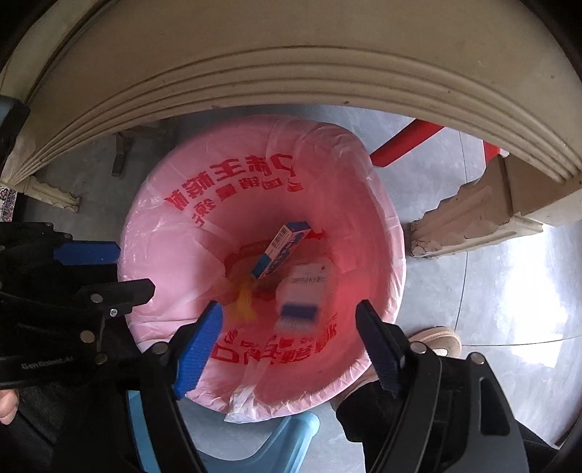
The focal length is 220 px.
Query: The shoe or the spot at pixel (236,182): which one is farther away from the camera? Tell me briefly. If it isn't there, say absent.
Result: The shoe, by depth.
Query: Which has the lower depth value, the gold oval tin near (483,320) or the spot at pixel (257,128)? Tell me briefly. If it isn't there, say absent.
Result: absent
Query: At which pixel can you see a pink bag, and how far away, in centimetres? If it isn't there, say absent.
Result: (204,226), 27.5 centimetres
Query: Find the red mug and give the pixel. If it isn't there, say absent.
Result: absent
